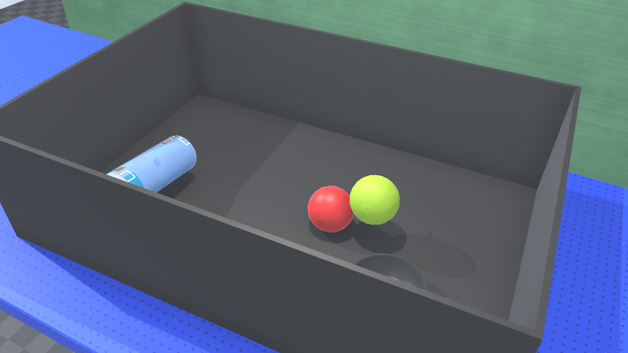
The z-distance from the camera to the can at (158, 164) is 67 centimetres.
Straight-line distance, the can at (158, 164) to the point at (310, 179): 22 centimetres.
Of the point at (360, 146) and the point at (152, 230), the one with the larger depth is the point at (360, 146).
Measured in 3D, the distance from the point at (451, 203) to the point at (139, 144) is 48 centimetres.
The point at (310, 179) sits 77 centimetres from the camera.
